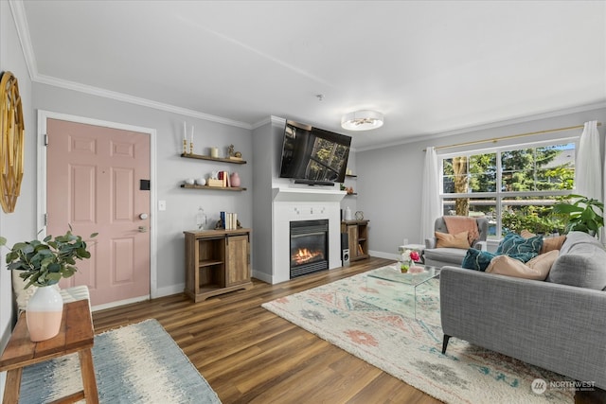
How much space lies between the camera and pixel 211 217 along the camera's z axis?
12.5 feet

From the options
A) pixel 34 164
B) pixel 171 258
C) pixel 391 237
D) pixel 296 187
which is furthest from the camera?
pixel 391 237

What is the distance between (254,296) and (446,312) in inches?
85.9

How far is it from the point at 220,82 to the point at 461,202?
427 centimetres

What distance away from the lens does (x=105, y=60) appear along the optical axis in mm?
2342

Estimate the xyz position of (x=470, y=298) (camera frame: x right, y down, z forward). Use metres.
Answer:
(1.16, 0.67, 1.87)

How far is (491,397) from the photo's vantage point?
1558mm

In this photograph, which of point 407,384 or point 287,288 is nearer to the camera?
point 407,384

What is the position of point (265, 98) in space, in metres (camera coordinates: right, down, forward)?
(-0.45, -1.23, 3.22)

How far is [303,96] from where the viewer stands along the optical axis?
314cm

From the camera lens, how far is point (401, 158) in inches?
209

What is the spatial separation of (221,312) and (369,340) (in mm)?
1561

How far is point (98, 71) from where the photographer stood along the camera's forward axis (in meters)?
2.54

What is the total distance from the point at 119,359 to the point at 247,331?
0.96m

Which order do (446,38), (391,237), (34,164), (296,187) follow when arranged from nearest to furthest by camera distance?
(446,38)
(34,164)
(296,187)
(391,237)

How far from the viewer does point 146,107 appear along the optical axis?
328 centimetres

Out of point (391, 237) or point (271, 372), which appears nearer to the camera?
point (271, 372)

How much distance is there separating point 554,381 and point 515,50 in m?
2.46

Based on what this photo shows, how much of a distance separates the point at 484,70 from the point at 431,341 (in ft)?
8.21

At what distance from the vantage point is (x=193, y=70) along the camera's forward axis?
8.29 feet

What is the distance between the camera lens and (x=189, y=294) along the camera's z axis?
3326 mm

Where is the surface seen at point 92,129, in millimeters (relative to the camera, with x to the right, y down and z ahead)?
(-2274, -787, 2914)

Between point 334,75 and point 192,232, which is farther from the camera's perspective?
point 192,232
